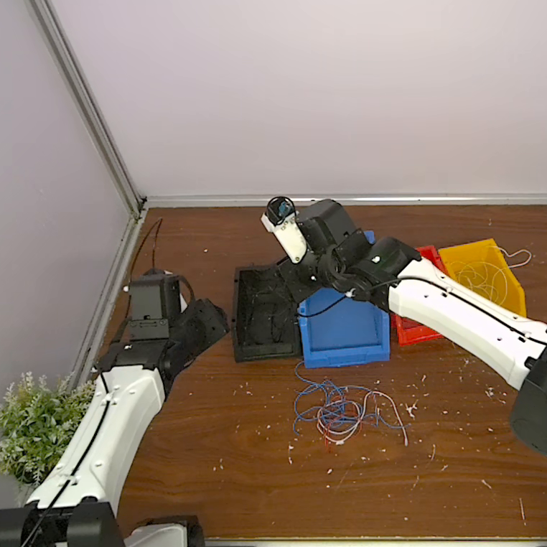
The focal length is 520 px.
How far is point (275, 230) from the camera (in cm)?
76.9
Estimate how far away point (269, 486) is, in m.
0.837
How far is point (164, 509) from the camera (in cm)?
83.8
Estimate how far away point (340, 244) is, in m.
0.657
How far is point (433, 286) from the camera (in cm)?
59.8
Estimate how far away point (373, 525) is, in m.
0.799
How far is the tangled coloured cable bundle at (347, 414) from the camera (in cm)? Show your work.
True size ≈ 10.2 cm
Edges: (337, 443), (357, 386)
Apparent size = sqrt((357 - 337)^2 + (443 - 386)^2) = 60 px
Distance from the camera = focal length * true size / apparent size = 520 * 10.2 / 60 = 88.4 cm
